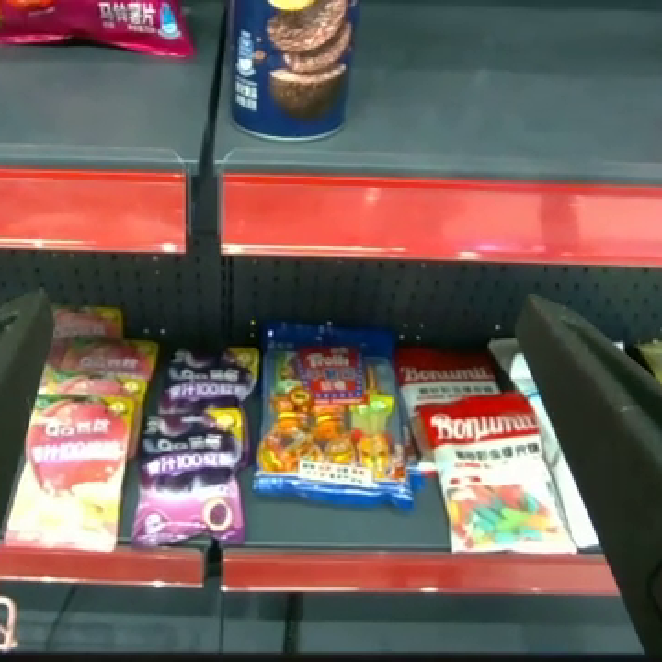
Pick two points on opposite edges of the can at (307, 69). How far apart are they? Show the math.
True span ~ 6.0 cm
Edges: (232, 69), (350, 69)
Apparent span = 350 - 232 = 118 px
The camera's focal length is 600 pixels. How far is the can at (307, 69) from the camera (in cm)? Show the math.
Depth = focal length * true span / apparent span = 600 * 6.0 / 118 = 30.5 cm
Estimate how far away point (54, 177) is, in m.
0.29
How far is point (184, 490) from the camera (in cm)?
60.8
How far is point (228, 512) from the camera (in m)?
0.60
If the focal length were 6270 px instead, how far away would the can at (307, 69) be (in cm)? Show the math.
Depth = focal length * true span / apparent span = 6270 * 6.0 / 118 = 318.8 cm
